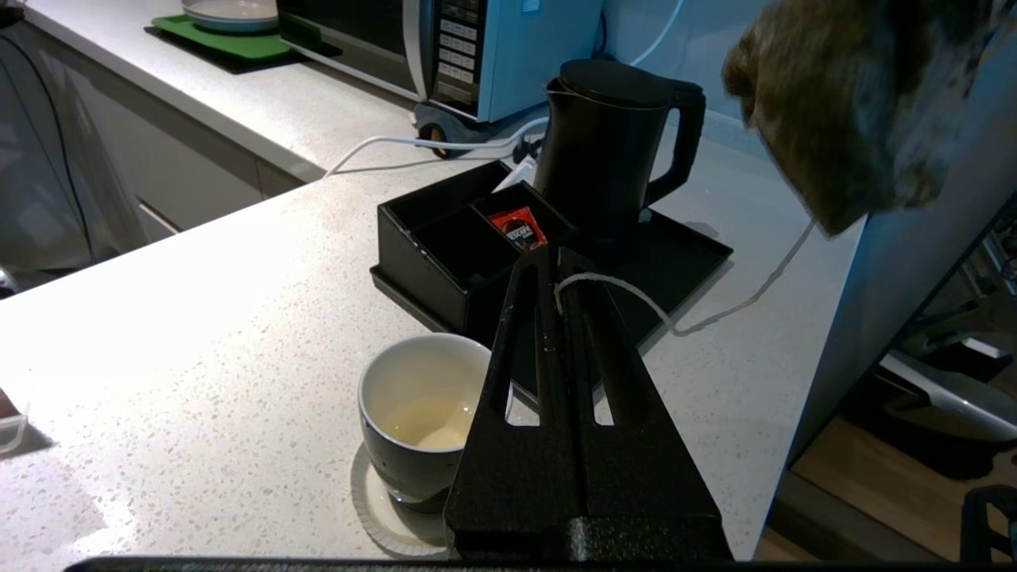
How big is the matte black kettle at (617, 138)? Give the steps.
True span ≈ 17.7 cm
Edge pixels: (598, 238), (632, 66)
Span in pixels = √((632 - 598)² + (238 - 66)²) = 175 px
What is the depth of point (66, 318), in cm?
43.5
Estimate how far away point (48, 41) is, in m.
1.081
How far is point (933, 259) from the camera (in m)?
0.836
